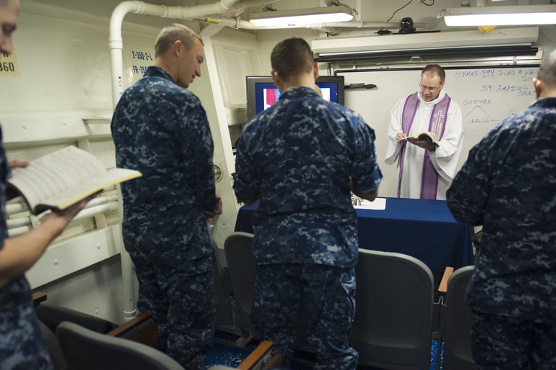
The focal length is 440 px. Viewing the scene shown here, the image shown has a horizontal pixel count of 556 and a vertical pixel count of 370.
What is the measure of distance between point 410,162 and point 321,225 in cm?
234

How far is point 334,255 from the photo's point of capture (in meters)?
1.71

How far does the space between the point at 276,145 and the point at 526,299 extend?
1004 millimetres

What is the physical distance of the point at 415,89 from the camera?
4220mm

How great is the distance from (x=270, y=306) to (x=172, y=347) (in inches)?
19.2

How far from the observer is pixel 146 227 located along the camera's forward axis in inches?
72.2

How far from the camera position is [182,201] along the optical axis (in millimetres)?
1851

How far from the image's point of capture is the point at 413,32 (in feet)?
13.5

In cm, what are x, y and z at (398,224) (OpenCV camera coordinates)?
(67, 22, 244)

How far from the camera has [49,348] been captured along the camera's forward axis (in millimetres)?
1445

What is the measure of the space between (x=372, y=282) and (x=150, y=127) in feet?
3.87

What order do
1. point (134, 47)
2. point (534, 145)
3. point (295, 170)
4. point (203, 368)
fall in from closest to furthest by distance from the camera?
point (534, 145) → point (295, 170) → point (203, 368) → point (134, 47)

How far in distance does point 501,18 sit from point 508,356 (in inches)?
104

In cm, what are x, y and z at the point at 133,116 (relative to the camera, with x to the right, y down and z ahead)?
(-60, -29, 179)

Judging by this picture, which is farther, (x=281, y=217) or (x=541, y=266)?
(x=281, y=217)

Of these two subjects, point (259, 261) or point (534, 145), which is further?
point (259, 261)

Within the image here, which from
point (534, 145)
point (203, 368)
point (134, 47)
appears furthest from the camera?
point (134, 47)

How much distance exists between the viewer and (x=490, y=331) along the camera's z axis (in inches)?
60.0

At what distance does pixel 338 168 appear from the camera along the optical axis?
1.70 meters

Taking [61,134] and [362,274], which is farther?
[61,134]

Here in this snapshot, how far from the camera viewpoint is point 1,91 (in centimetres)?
213

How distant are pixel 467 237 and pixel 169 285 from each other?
5.10ft

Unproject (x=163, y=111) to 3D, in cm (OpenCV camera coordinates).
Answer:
(-46, -30, 175)
